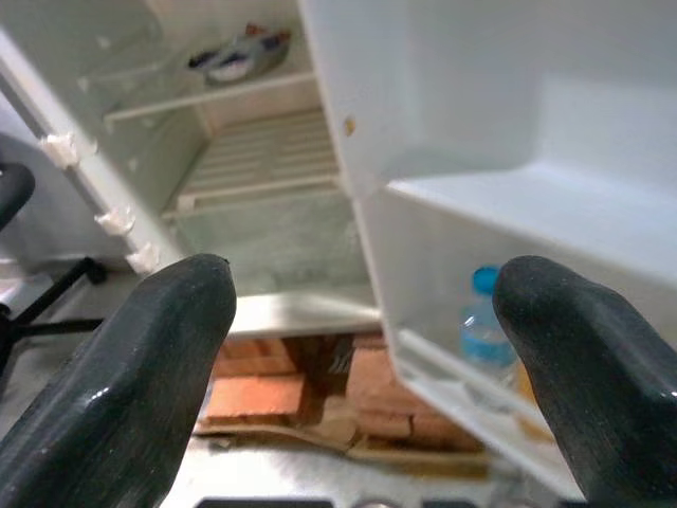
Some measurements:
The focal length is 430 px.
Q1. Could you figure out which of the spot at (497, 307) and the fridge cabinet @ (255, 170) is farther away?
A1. The fridge cabinet @ (255, 170).

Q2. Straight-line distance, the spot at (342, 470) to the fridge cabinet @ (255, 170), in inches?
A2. About 23.2 in.

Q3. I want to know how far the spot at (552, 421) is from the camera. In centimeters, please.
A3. About 8.3 cm.

